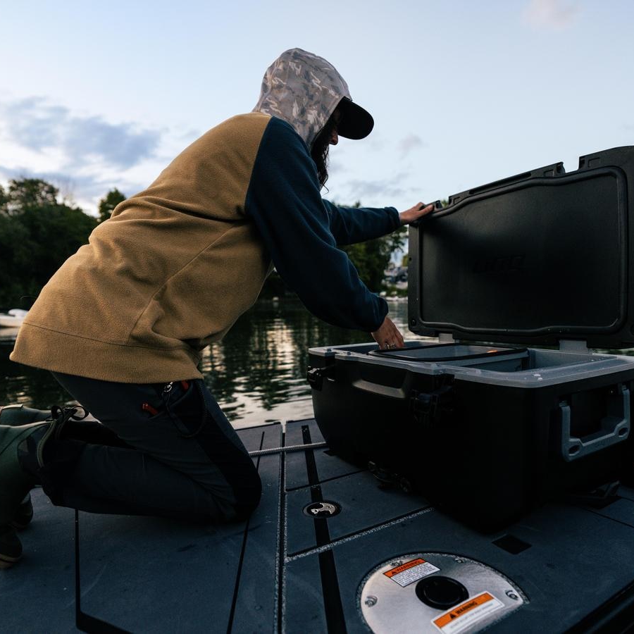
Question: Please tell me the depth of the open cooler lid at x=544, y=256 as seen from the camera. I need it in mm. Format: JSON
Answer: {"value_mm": 1136}

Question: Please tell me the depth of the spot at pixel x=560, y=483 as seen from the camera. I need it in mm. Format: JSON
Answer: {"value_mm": 820}

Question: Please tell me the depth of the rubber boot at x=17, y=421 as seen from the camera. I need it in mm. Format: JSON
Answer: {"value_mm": 1013}

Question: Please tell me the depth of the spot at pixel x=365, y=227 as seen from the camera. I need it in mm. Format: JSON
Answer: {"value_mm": 1316}

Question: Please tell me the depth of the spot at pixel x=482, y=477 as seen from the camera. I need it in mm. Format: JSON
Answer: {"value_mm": 810}

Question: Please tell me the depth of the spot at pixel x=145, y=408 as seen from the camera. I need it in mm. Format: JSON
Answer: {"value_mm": 857}

